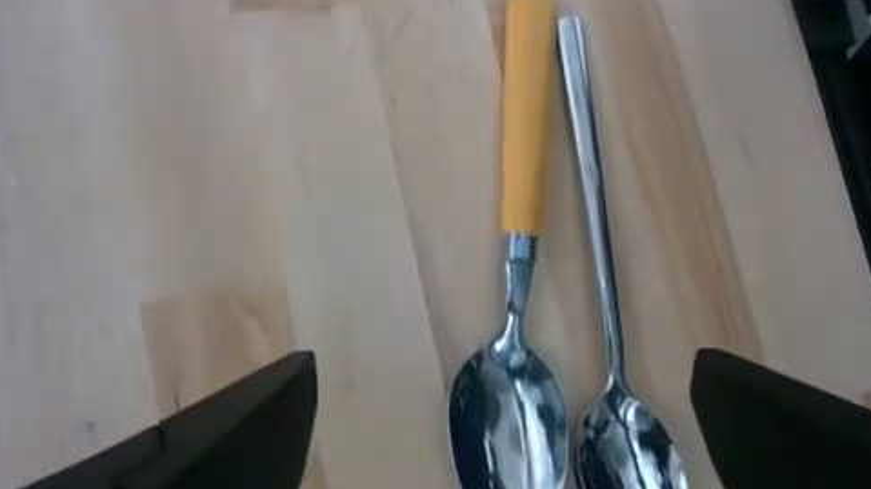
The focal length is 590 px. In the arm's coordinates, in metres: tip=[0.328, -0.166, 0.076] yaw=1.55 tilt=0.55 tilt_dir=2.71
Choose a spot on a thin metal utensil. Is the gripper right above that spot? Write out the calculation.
Thin metal utensil: at (626, 464)
Where the gripper would land: (420, 369)
Gap right in the image ~ 0.064 m
Gap up in the image ~ -0.031 m
Image right, in the arm's axes = (cos(yaw), sin(yaw)) = (cos(1.55), sin(1.55)) = (0.021, 1.000)
Image up, in the arm's axes = (-sin(yaw), cos(yaw)) = (-1.000, 0.021)
Move = gap right * image right + gap up * image up = 0.064 * (0.021, 1.000) + (-0.031) * (-1.000, 0.021) = (0.032, 0.063) m
Goal = tip + move = (0.328, -0.166) + (0.032, 0.063) = (0.360, -0.103) m
Distance to move = sqrt(0.032**2 + 0.063**2) = 0.071 m
Lined up (within 0.02 m)? 0.071 >= 0.02, so no
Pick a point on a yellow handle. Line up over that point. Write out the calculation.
Yellow handle: at (530, 22)
Where the gripper would land: (420, 369)
Gap right in the image ~ 0.039 m
Gap up in the image ~ 0.128 m
Image right, in the arm's axes = (cos(yaw), sin(yaw)) = (cos(1.55), sin(1.55)) = (0.021, 1.000)
Image up, in the arm's axes = (-sin(yaw), cos(yaw)) = (-1.000, 0.021)
Move = gap right * image right + gap up * image up = 0.039 * (0.021, 1.000) + 0.128 * (-1.000, 0.021) = (-0.127, 0.042) m
Goal = tip + move = (0.328, -0.166) + (-0.127, 0.042) = (0.201, -0.124) m
Distance to move = sqrt((-0.127)**2 + 0.042**2) = 0.134 m
Lined up already (within 0.02 m)? 0.134 >= 0.02, so no
